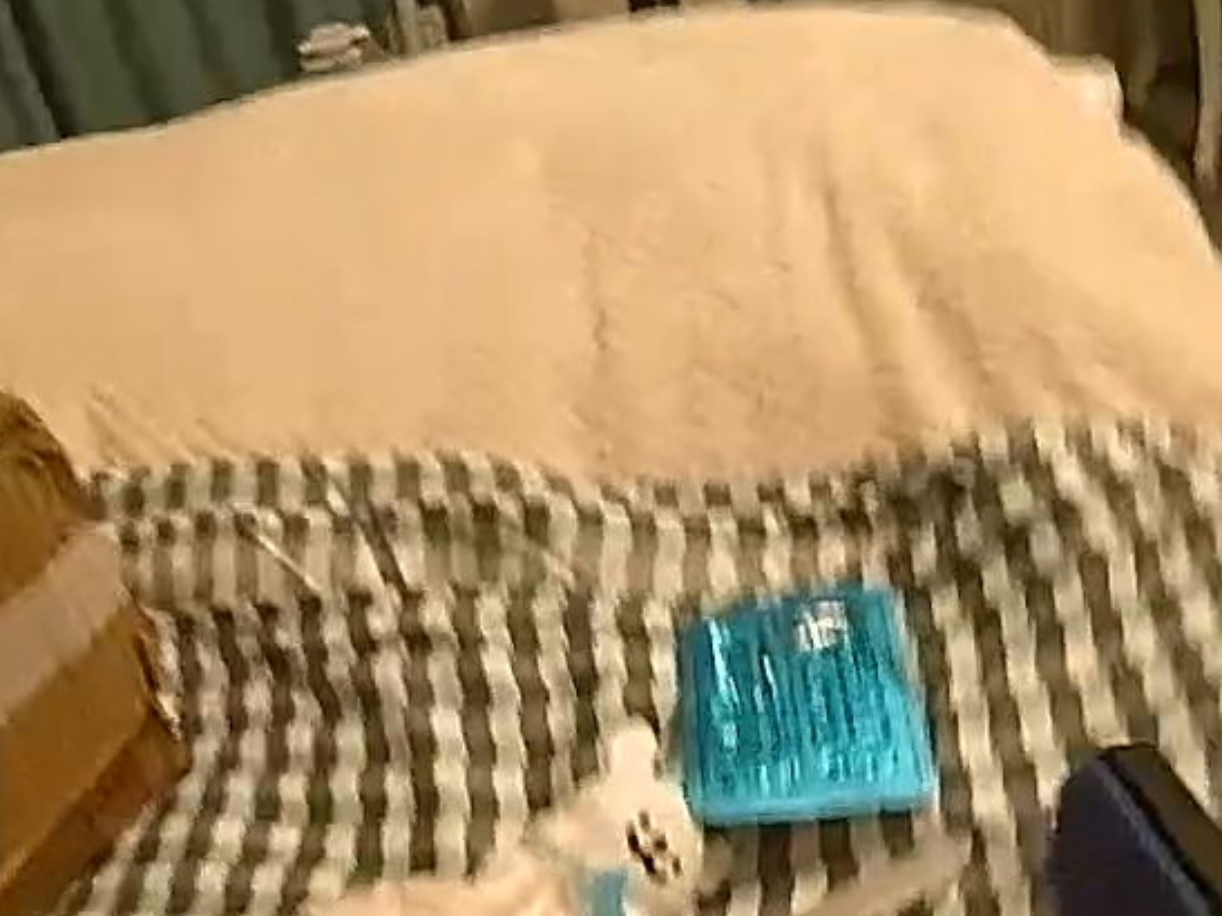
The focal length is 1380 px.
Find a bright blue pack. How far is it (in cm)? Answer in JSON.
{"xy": [791, 695], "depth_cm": 39.5}
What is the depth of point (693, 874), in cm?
35.5
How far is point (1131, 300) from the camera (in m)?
0.468
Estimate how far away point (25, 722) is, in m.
0.369
